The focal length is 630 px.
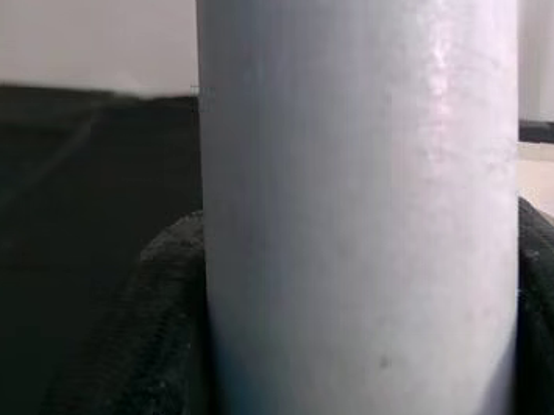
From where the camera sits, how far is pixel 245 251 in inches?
2.54

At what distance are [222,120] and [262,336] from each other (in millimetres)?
22

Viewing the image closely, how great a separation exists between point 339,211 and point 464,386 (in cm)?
2.2

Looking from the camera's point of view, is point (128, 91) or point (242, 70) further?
point (128, 91)

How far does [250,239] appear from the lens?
0.064 meters

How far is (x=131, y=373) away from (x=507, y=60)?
4.9 centimetres

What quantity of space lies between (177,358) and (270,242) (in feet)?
0.049

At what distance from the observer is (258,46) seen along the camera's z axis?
0.060 meters

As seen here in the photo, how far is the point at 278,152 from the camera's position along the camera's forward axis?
6.1cm

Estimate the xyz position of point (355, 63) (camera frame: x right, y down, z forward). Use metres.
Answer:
(0.007, -0.013, 0.058)

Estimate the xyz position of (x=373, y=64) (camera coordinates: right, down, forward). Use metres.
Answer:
(0.009, -0.013, 0.058)

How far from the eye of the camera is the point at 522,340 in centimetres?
6.9

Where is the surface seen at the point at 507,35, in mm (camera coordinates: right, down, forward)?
(24, -18, 63)

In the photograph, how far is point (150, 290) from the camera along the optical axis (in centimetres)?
7.2

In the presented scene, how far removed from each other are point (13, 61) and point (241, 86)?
0.868 meters

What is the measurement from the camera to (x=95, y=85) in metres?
0.849

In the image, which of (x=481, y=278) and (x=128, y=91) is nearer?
(x=481, y=278)

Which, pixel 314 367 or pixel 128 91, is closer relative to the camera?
pixel 314 367

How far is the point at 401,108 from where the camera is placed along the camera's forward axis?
58 mm

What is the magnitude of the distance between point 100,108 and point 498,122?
2.647 feet

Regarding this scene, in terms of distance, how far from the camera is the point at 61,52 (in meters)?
0.833
